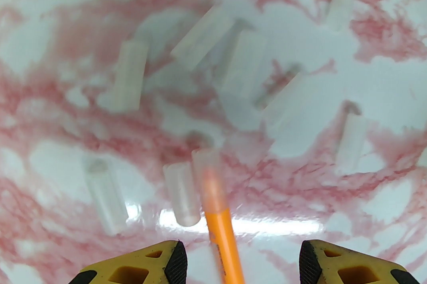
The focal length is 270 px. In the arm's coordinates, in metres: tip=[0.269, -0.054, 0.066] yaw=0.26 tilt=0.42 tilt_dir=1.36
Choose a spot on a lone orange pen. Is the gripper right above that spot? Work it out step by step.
Lone orange pen: at (226, 253)
Spot straight below the gripper: (205, 186)
Offset right in the image ≈ 0.010 m
Offset up in the image ≈ -0.042 m
Image right, in the arm's axes = (cos(yaw), sin(yaw)) = (cos(0.26), sin(0.26)) = (0.966, 0.257)
Image up, in the arm's axes = (-sin(yaw), cos(yaw)) = (-0.257, 0.966)
Move = offset right × image right + offset up × image up = 0.010 × (0.966, 0.257) + (-0.042) × (-0.257, 0.966) = (0.020, -0.038) m
Goal = tip + move = (0.269, -0.054) + (0.020, -0.038) = (0.289, -0.092) m
Distance to move = √(0.020² + (-0.038)²) = 0.043 m
Lined up (within 0.02 m)? 0.043 ≥ 0.02, so no
